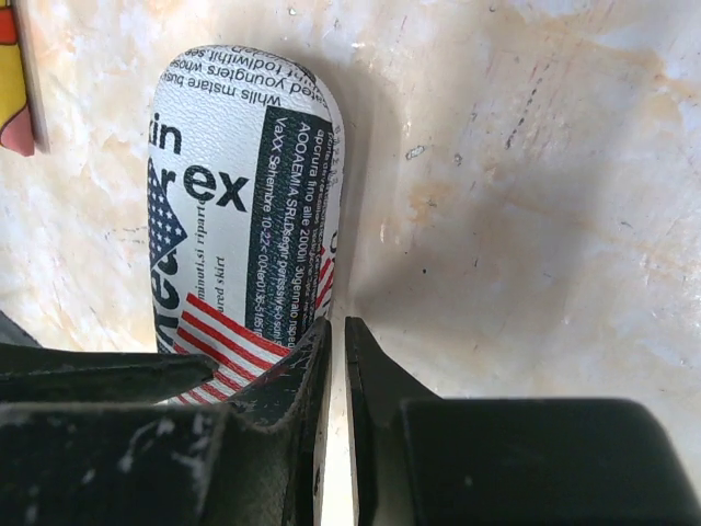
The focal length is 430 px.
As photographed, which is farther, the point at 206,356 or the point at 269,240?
the point at 206,356

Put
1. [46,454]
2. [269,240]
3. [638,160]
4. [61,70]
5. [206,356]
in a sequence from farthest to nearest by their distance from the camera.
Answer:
1. [61,70]
2. [206,356]
3. [269,240]
4. [638,160]
5. [46,454]

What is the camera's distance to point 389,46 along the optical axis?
0.12 m

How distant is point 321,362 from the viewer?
12.1cm

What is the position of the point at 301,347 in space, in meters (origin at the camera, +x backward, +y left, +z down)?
(-0.111, 0.013, 0.021)

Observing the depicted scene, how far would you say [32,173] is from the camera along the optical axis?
248 millimetres

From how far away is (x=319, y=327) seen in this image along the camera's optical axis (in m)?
0.13

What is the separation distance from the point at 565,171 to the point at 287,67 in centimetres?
7.7

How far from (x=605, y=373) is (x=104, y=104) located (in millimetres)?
224

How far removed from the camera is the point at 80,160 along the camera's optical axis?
21.8 centimetres

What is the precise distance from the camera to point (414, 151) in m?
0.13

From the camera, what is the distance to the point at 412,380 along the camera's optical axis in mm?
90

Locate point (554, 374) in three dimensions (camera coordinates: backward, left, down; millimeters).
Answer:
(-124, -60, 31)

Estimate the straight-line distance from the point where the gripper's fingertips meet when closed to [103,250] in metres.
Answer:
0.16

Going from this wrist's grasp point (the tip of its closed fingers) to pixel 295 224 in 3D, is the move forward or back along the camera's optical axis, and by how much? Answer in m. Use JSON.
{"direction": "back", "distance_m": 0.027}

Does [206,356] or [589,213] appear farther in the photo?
[206,356]

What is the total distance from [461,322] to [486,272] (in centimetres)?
1.9

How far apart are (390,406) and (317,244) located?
0.208 ft

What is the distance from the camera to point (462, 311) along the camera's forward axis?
5.26 inches

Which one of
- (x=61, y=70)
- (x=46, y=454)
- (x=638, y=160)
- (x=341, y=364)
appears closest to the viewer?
(x=46, y=454)

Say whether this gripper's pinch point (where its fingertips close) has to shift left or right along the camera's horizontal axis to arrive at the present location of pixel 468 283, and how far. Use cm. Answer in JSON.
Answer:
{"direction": "right", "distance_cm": 3.9}

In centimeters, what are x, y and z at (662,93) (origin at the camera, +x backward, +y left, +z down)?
(-9.3, -6.9, -3.8)

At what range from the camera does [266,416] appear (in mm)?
69

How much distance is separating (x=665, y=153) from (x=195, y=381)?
14.7cm

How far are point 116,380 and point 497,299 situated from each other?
0.376ft

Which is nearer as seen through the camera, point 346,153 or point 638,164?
point 638,164

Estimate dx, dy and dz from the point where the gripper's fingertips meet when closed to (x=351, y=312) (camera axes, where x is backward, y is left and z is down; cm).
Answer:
(-0.8, -0.4, -0.3)
